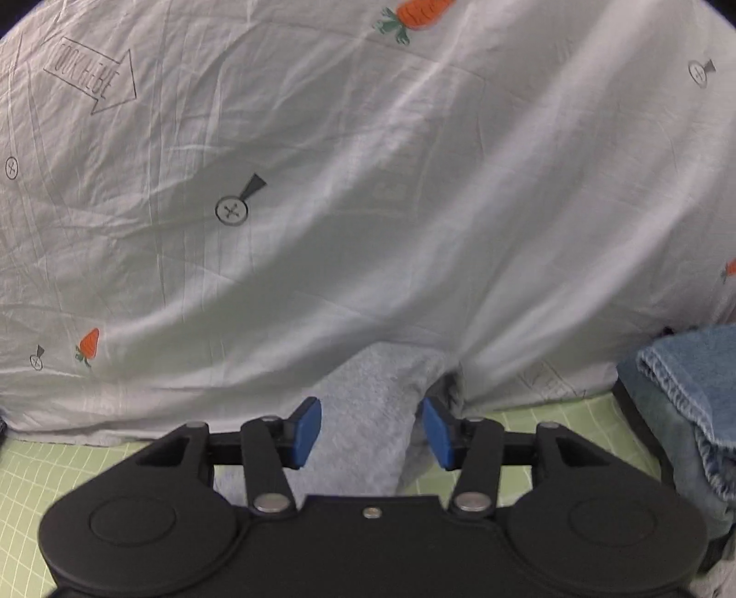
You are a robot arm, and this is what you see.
sensor-to-spot at (232, 288) distance (millimetres)	294
distance the spot at (525, 275) to the white blanket at (368, 207) (millimetres)	161
the spot at (366, 158) distance to camera (millimetres)	244
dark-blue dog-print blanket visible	0.
